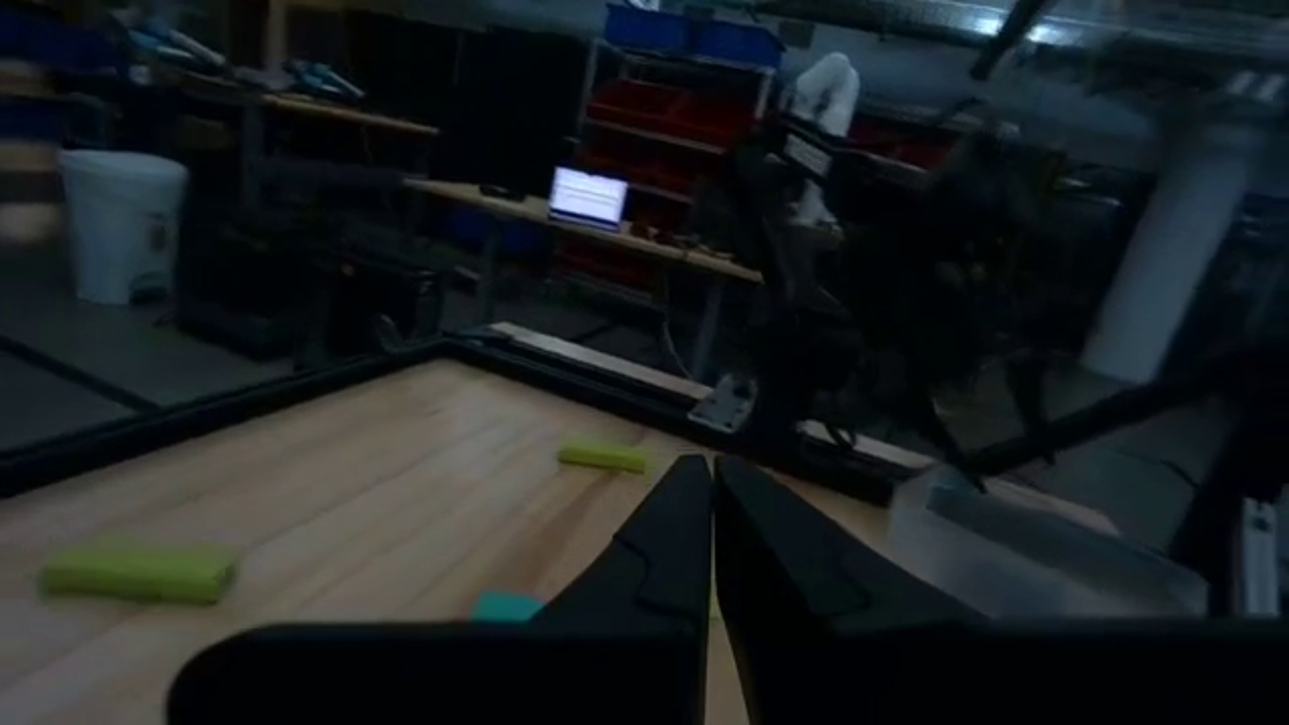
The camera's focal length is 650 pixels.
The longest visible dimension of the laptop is 1 foot.
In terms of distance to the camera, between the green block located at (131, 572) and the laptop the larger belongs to the laptop.
